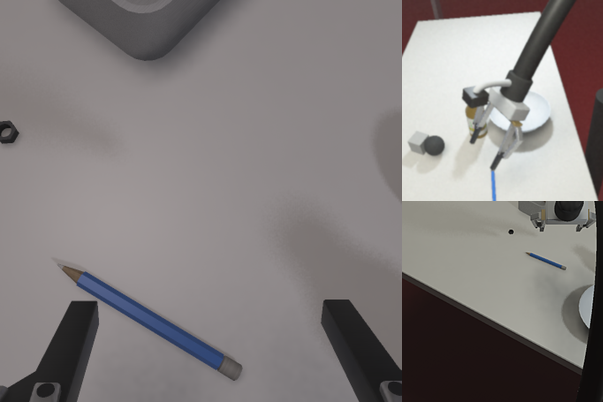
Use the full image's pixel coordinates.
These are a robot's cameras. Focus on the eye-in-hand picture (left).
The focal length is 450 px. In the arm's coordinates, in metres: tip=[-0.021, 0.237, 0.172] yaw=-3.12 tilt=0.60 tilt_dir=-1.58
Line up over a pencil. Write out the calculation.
Pencil: pixel (155, 322)
Where the gripper would land if it went straight down: (195, 312)
Offset right in the picture: about -0.023 m
Offset up in the picture: about -0.006 m
Picture right, in the arm's axes = (cos(yaw), sin(yaw)) = (cos(-3.12), sin(-3.12)) = (-1.000, -0.022)
Picture up, in the arm's axes = (-sin(yaw), cos(yaw)) = (0.022, -1.000)
Move = offset right * picture right + offset up * picture up = -0.023 * (-1.000, -0.022) + (-0.006) * (0.022, -1.000) = (0.023, 0.007) m
Goal = tip + move = (-0.021, 0.237) + (0.023, 0.007) = (0.002, 0.244) m
Distance to move = sqrt(0.023^2 + 0.007^2) = 0.024 m
Lined up to begin with (within 0.02 m)? 0.024 >= 0.02, so no
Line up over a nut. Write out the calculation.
Nut: pixel (2, 127)
Where the gripper would land if it went straight down: (195, 312)
Offset right in the picture: about -0.125 m
Offset up in the picture: about 0.117 m
Picture right, in the arm's axes = (cos(yaw), sin(yaw)) = (cos(-3.12), sin(-3.12)) = (-1.000, -0.022)
Picture up, in the arm's axes = (-sin(yaw), cos(yaw)) = (0.022, -1.000)
Move = offset right * picture right + offset up * picture up = -0.125 * (-1.000, -0.022) + 0.117 * (0.022, -1.000) = (0.128, -0.114) m
Goal = tip + move = (-0.021, 0.237) + (0.128, -0.114) = (0.107, 0.123) m
Distance to move = sqrt(0.128^2 + (-0.114)^2) = 0.171 m
Lined up to begin with (within 0.02 m)? 0.171 >= 0.02, so no
